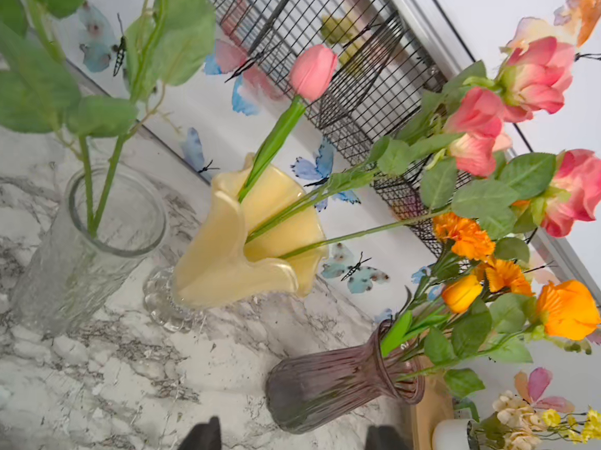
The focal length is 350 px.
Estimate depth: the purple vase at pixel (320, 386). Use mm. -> 452mm.
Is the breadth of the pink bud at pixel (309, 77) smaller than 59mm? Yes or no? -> Yes.
